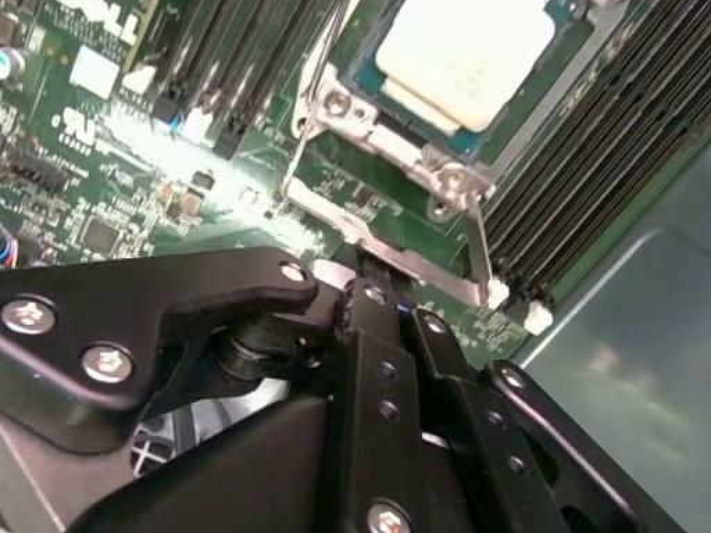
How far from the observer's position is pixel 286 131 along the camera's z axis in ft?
0.614

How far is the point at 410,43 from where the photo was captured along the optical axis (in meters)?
0.169

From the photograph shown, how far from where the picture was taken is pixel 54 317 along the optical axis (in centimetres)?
7.0

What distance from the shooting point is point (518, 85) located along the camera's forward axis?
0.576 ft

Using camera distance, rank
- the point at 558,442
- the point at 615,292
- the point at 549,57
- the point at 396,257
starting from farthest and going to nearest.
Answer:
the point at 615,292
the point at 549,57
the point at 396,257
the point at 558,442

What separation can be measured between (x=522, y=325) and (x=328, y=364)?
0.126 m

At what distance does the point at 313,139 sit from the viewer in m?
0.188

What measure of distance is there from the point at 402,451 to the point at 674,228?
0.159 m

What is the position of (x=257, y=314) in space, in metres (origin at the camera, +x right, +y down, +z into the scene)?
(-0.019, 0.009, 0.104)

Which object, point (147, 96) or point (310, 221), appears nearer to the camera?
point (147, 96)

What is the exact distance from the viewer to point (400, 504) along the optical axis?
6.5cm

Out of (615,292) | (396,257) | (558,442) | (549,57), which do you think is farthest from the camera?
(615,292)

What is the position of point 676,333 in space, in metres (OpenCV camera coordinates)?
(0.097, 0.020, 0.168)

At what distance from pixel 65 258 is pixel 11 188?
3.1 cm

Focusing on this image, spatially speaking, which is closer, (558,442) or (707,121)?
(558,442)

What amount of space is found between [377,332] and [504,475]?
0.125 feet

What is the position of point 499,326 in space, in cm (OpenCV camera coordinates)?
(5.8, 2.4, 22.3)

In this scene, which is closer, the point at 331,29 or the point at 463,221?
the point at 331,29

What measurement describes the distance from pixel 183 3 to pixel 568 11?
4.53 inches

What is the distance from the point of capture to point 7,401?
0.063m

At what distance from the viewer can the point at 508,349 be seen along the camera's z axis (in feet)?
0.746

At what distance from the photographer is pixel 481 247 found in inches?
7.69

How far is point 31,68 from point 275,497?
172mm
